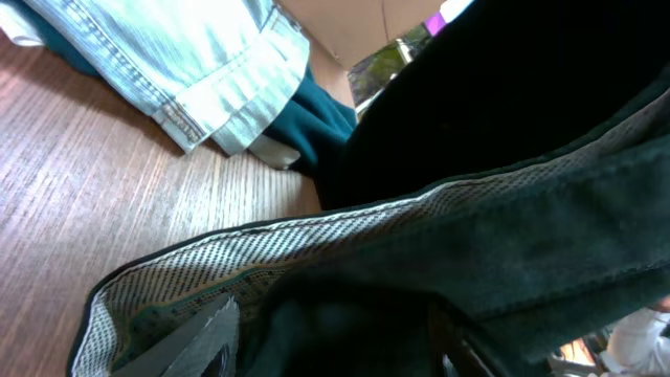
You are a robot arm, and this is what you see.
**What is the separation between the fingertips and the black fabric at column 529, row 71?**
The fingertips are 17.1 centimeters from the black fabric at column 529, row 71.

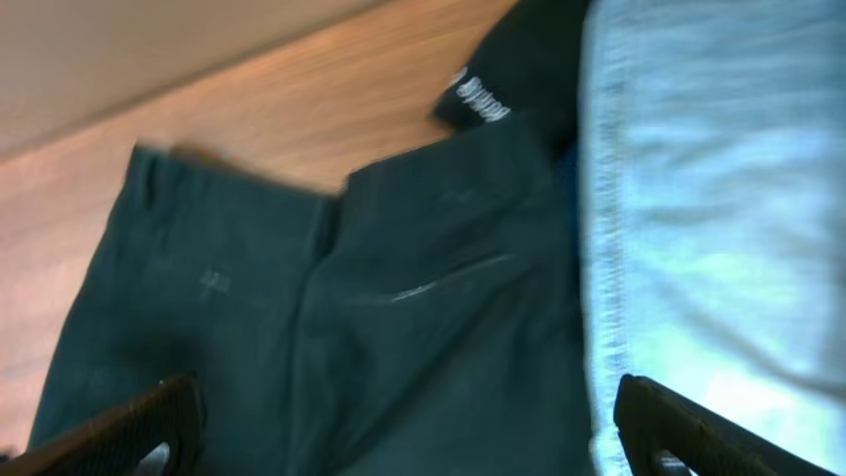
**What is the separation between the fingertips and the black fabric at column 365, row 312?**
The fingertips are 25.1 centimeters from the black fabric at column 365, row 312.

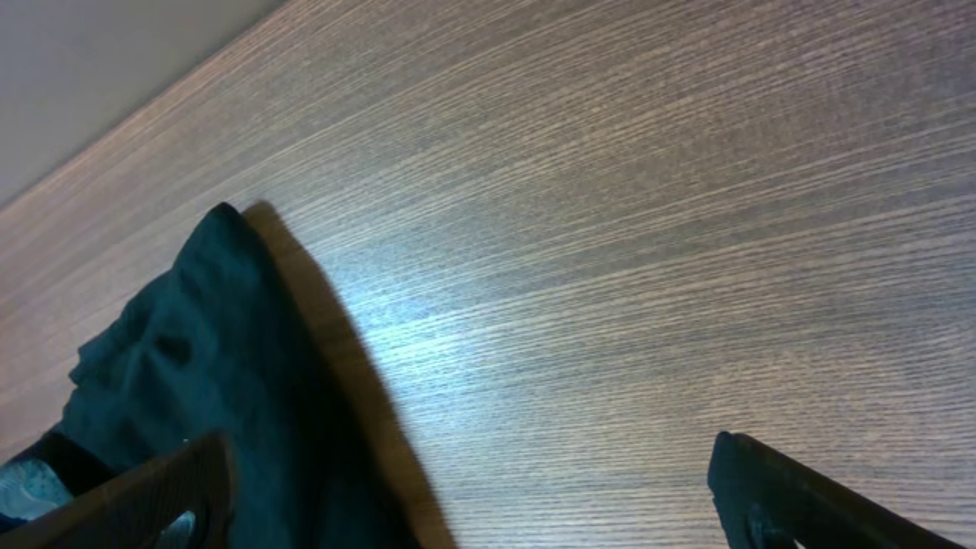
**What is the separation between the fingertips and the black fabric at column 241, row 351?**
The fingertips are 26.1 centimeters from the black fabric at column 241, row 351.

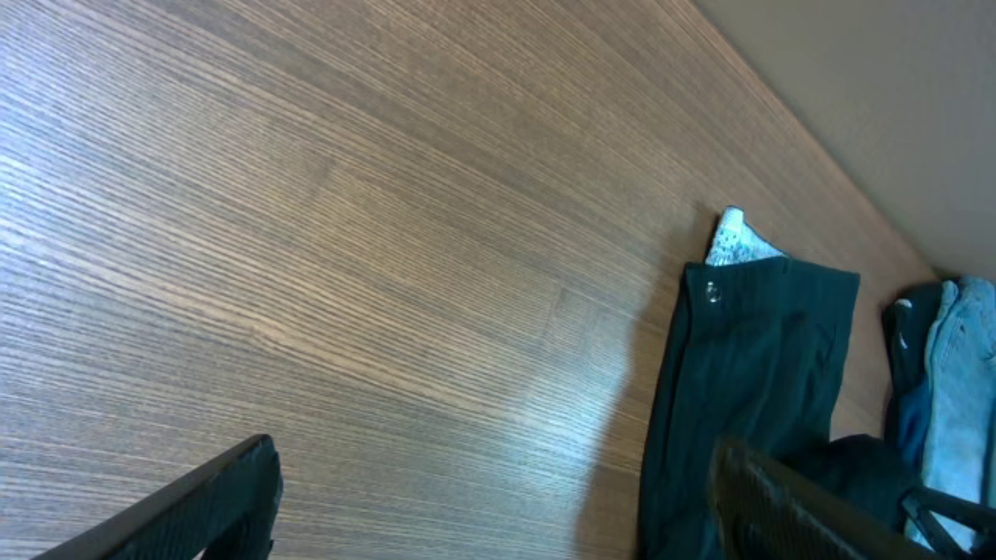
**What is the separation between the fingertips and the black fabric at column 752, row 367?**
The fingertips are 40.1 centimeters from the black fabric at column 752, row 367.

